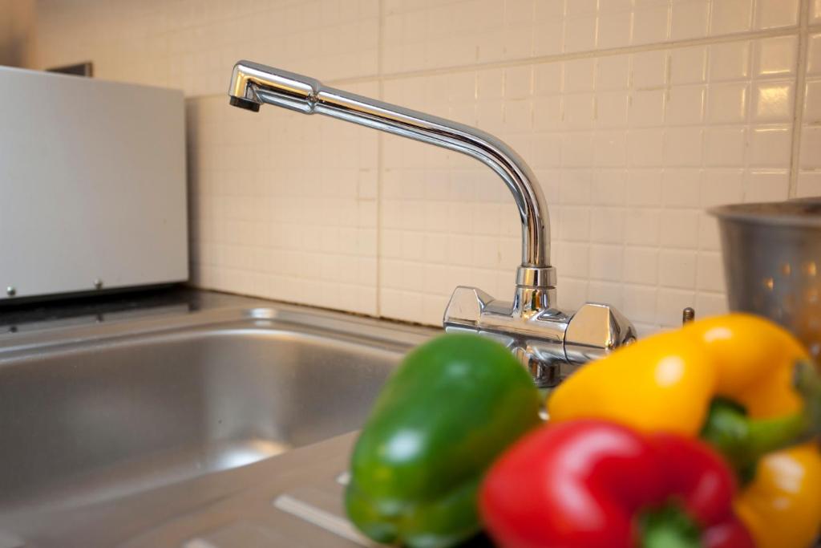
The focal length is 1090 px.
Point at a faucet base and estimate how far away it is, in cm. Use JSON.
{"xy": [539, 329], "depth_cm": 67.9}
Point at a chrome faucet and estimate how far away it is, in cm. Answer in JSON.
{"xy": [468, 307], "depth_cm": 72.1}
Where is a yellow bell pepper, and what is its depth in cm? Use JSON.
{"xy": [688, 375], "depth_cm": 43.1}
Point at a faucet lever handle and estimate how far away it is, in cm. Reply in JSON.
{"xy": [596, 333], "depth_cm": 65.8}
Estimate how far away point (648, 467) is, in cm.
39.4
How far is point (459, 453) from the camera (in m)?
0.437
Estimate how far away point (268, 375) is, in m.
0.893
